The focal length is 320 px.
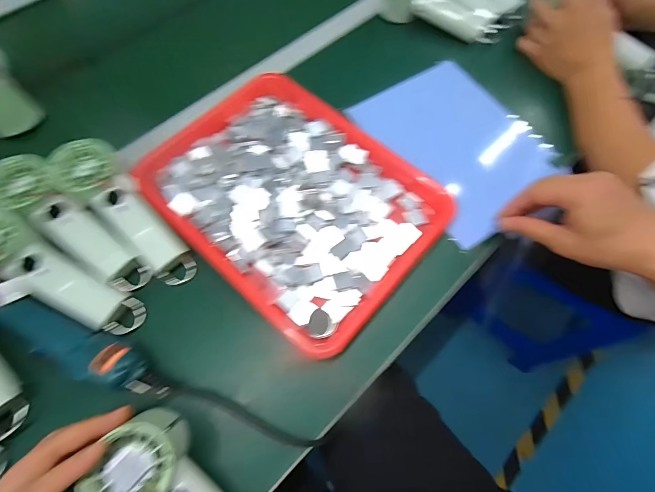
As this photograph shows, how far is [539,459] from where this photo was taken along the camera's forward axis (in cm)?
50.9

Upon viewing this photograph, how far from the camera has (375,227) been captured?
0.38 m

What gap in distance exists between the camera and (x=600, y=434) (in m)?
0.48

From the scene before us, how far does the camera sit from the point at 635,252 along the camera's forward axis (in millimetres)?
268

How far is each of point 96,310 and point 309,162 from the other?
11.17 inches

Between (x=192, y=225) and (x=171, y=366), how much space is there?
0.525 ft

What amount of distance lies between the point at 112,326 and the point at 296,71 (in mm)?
487

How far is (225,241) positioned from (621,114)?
1.628 ft

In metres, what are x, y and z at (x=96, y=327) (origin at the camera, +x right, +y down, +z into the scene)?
(-0.232, 0.082, 0.317)

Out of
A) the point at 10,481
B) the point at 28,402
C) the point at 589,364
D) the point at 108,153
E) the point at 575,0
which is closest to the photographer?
the point at 10,481

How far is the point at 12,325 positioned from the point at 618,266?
0.57 m

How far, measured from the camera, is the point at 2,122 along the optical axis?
1.433 ft

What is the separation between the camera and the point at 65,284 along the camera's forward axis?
1.066ft

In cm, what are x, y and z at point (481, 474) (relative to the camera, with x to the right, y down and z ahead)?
(22.3, 33.1, 45.8)

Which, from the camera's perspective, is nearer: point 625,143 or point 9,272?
point 9,272

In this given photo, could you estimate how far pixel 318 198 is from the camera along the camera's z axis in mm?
382

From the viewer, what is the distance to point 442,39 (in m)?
0.53

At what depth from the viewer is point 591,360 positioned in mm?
556

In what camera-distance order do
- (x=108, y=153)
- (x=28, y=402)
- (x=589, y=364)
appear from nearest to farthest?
(x=28, y=402) < (x=108, y=153) < (x=589, y=364)

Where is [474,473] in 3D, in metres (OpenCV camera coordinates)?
(0.215, 0.332, 0.461)

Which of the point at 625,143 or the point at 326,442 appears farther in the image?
the point at 326,442

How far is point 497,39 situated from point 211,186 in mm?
507

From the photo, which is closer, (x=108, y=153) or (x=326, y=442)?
(x=108, y=153)
